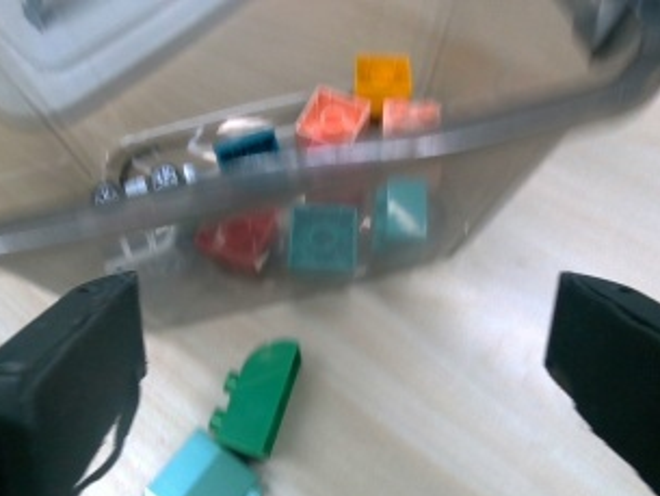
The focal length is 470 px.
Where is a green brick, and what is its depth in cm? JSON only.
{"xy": [260, 397], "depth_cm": 18.9}
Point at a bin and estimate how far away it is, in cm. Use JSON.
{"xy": [18, 232], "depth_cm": 11.4}
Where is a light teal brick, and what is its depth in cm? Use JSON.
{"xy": [195, 490], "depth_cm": 17.6}
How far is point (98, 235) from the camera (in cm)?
11.3
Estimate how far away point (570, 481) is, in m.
0.199
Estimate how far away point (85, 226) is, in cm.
11.3
